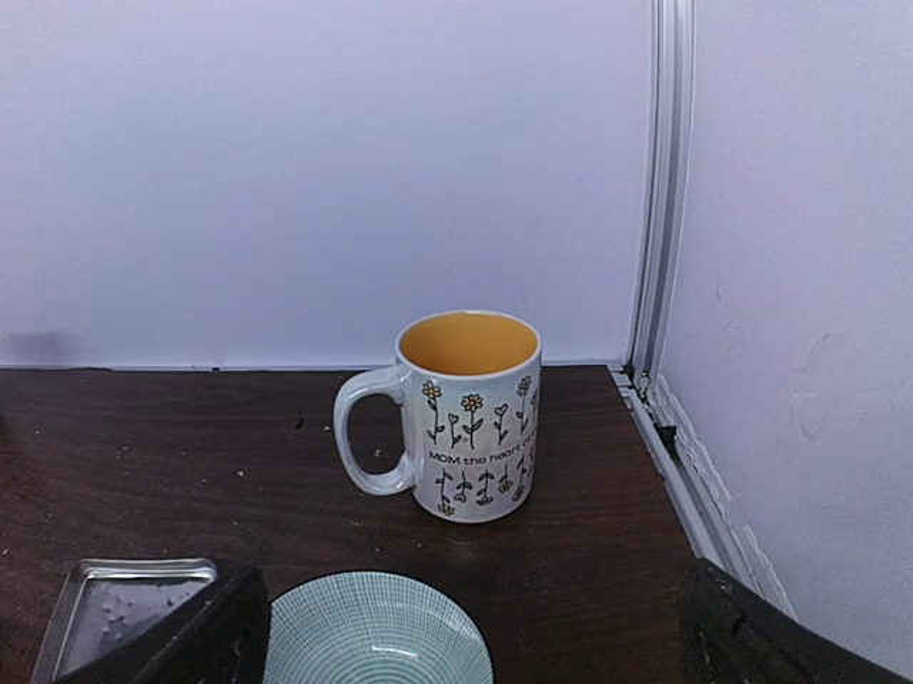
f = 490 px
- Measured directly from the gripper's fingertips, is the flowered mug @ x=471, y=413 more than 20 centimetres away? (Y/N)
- N
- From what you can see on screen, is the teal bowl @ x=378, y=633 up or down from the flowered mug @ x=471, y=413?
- down
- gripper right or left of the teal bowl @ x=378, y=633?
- right
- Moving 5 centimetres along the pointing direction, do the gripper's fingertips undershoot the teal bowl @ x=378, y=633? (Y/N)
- Y
